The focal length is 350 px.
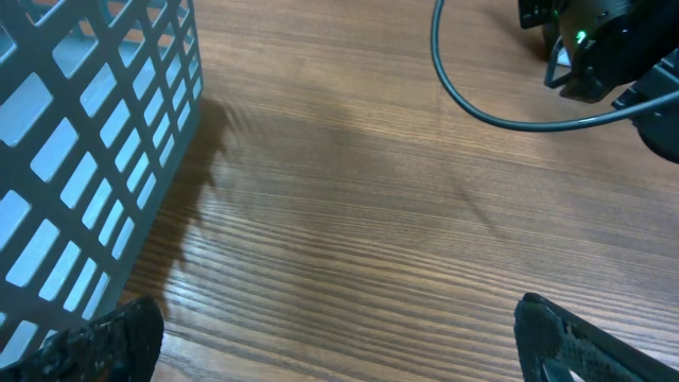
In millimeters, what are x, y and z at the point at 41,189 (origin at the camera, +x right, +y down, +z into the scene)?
(-121, -1, 138)

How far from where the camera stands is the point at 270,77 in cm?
38.4

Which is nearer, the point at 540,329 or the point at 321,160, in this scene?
the point at 540,329

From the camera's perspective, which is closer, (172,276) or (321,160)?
(172,276)

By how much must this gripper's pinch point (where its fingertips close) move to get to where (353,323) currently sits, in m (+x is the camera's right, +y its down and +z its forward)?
(0.010, 0.063, 0.157)

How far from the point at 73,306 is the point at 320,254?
0.159m

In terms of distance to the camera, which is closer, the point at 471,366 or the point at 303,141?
the point at 471,366

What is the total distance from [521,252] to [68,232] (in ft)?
1.046

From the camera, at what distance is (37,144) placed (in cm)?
13.0

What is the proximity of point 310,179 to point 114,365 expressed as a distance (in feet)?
0.807

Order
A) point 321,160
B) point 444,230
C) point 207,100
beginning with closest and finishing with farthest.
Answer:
point 444,230, point 321,160, point 207,100

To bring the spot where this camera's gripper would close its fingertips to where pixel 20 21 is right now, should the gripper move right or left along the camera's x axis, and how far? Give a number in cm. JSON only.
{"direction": "left", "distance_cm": 10.6}

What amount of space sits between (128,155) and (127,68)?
54 mm

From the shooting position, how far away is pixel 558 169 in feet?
1.168

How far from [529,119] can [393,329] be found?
0.961ft

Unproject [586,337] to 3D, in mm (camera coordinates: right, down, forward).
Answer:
(51, 30, 71)

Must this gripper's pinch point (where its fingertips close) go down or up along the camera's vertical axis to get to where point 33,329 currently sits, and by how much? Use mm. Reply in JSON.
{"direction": "down", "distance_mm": 28}

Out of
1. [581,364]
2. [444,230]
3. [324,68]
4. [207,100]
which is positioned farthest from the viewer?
[324,68]

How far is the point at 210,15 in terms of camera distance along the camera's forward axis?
0.437 m

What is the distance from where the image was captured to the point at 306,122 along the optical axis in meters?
0.354

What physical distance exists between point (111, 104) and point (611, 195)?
42.8cm

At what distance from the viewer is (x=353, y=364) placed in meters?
0.237

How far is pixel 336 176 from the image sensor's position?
1.053ft

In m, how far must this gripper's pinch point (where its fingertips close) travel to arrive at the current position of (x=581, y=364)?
0.056

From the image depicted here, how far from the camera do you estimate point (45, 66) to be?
12.7 cm

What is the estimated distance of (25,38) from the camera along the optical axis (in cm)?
11.7

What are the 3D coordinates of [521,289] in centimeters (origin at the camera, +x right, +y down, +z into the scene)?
(14.8, 8.0, 28.0)
